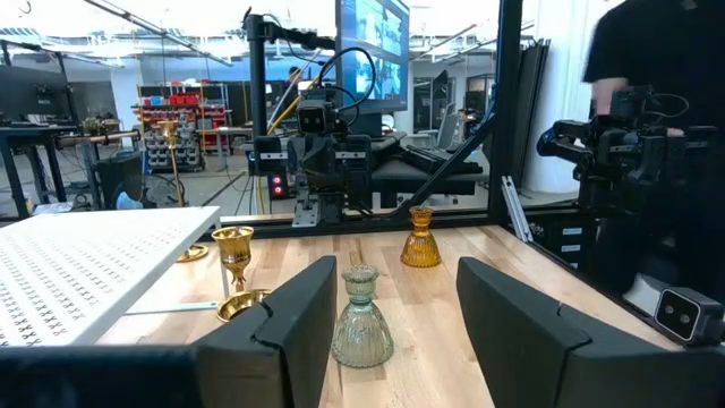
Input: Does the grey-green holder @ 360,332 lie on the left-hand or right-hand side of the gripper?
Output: Looks like left.
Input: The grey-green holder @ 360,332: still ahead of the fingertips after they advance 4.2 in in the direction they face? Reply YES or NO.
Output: YES
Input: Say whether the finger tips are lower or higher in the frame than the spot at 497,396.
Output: The finger tips are higher in the frame.
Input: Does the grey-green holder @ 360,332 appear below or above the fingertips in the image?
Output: In the image, the grey-green holder @ 360,332 is below the fingertips.
